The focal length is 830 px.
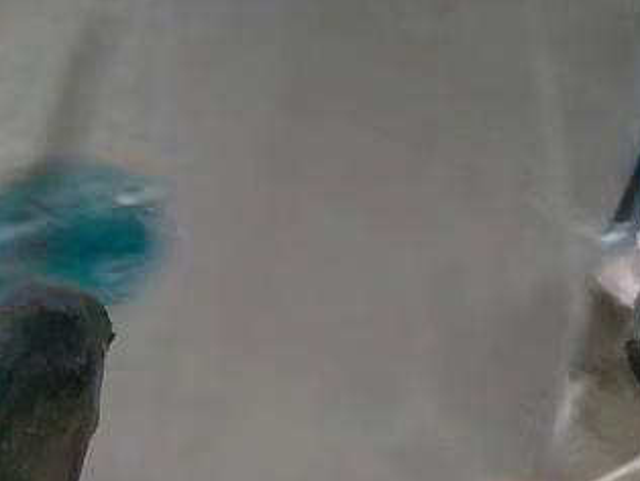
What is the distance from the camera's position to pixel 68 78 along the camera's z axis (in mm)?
256

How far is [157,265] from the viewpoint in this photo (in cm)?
31.0

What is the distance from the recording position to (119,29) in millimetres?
261

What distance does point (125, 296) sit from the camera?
0.999 feet

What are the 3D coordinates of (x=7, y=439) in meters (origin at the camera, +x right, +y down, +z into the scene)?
(-0.027, 0.017, 0.069)

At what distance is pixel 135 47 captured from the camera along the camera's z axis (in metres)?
0.27

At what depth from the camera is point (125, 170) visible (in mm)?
284

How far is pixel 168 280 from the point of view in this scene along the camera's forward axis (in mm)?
316

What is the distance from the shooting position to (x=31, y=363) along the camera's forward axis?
0.08m

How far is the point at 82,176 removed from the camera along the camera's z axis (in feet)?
0.90
